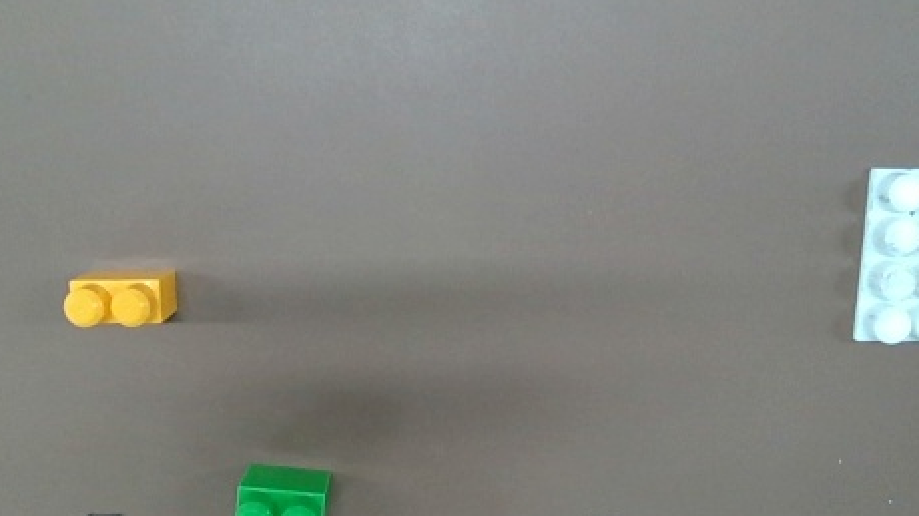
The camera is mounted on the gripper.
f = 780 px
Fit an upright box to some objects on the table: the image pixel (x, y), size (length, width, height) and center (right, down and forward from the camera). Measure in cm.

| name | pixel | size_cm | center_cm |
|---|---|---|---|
| yellow toy brick | [98, 297] | [6.4, 3.2, 5.1] | [-23.2, 2.6, 52.2] |

